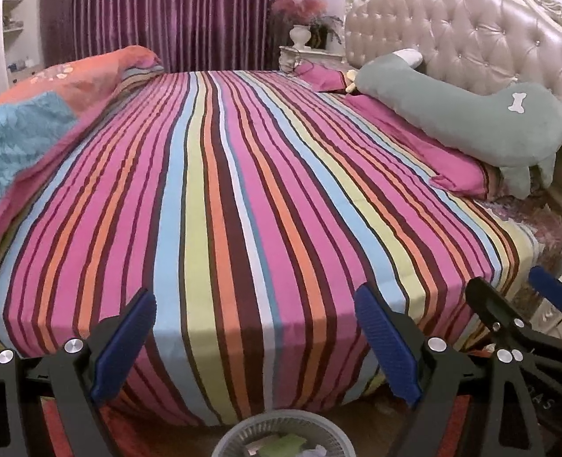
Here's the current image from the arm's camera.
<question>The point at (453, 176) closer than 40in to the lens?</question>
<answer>Yes.</answer>
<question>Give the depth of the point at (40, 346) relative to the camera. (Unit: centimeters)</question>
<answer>Estimated at 22.0cm.</answer>
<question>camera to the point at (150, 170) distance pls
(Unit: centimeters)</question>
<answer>Approximately 46.9cm.</answer>
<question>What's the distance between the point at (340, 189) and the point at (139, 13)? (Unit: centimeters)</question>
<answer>288.8cm or so.</answer>
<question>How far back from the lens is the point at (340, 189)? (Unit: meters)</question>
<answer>Roughly 0.479m from the viewpoint.</answer>
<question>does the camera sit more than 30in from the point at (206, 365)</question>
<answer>No.</answer>
